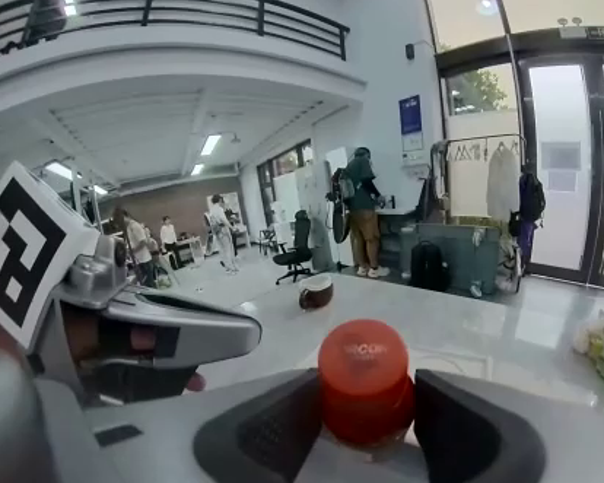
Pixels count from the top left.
Prompt: I'd like to know the distance between pixel (490,209) and pixel (177,191). Answer in m. Digits only.
Response: 7.23

Prompt: Camera-to-pixel (549,289) range (m)? Digits only.
Response: 1.25

Prompt: How far into the scene is pixel (177,191), counting from the camera (m)? Digits only.
Response: 6.28

Prompt: Need depth of pixel (515,368) from the camera. Answer in m. Digits only.
Response: 0.22

Prompt: From where this photo was taken, how far away is pixel (537,251) (m)? Digits only.
Response: 1.49

